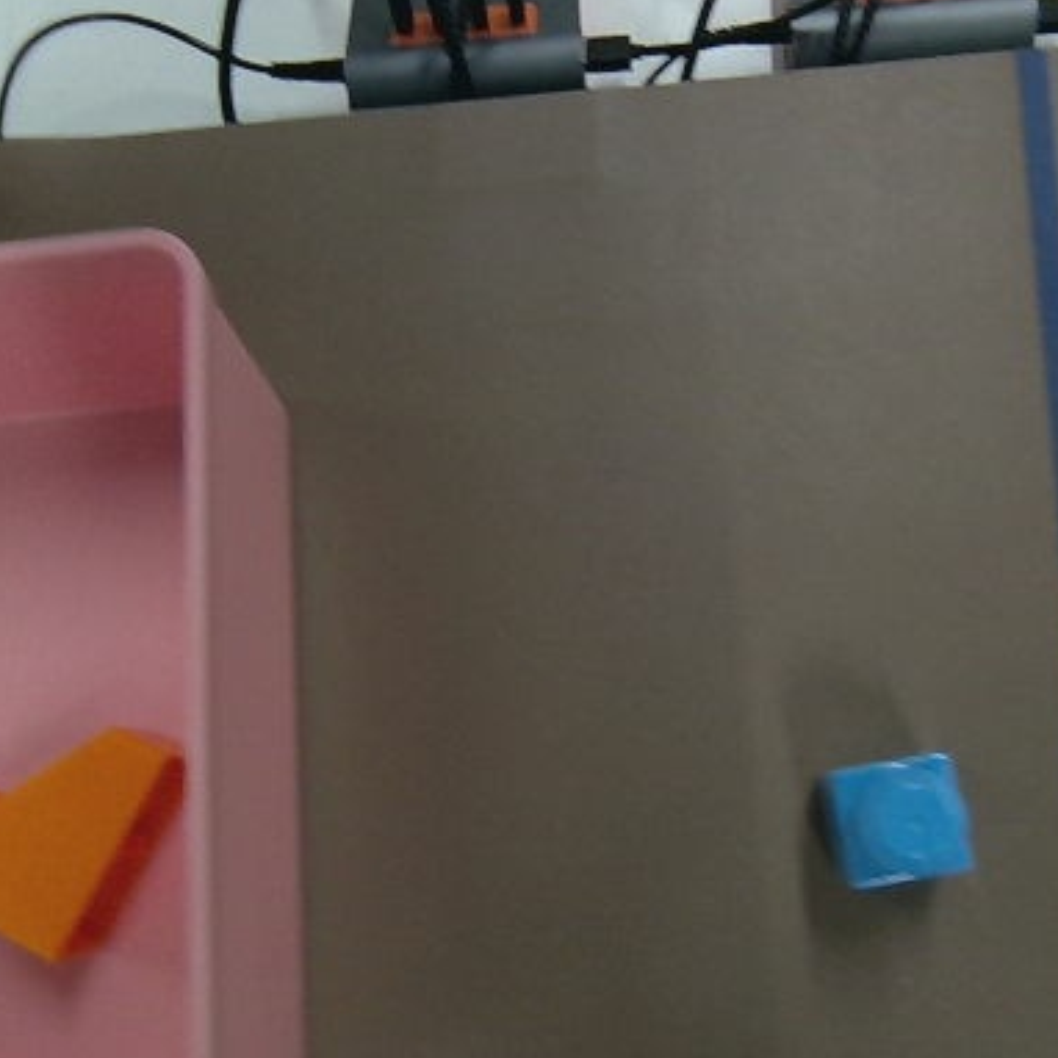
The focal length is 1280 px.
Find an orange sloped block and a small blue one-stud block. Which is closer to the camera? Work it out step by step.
Orange sloped block: pixel (54, 843), depth ≈ 35.1 cm
Small blue one-stud block: pixel (904, 826), depth ≈ 31.6 cm
Depths: 31.6 < 35.1
Closer: small blue one-stud block
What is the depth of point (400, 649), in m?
0.389
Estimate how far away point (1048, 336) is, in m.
0.394
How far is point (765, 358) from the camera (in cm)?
39.8
